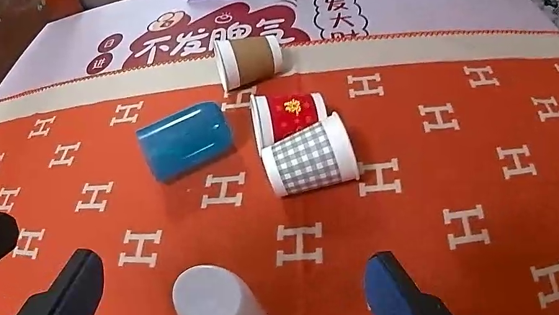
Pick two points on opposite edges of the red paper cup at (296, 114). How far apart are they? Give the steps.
True size ≈ 8.4 cm
Edges: (253, 122), (326, 110)
Size in the image = √((326 − 253)² + (122 − 110)²) = 74 px
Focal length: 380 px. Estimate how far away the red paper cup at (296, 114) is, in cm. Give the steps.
Distance from the camera = focal length × true size / size in the image = 380 × 8.4 / 74 = 43.1 cm
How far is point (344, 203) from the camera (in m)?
0.393
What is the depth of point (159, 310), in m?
0.364
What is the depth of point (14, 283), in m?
0.422
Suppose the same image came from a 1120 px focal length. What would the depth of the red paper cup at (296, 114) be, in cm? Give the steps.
Distance from the camera = focal length × true size / size in the image = 1120 × 8.4 / 74 = 127.1 cm
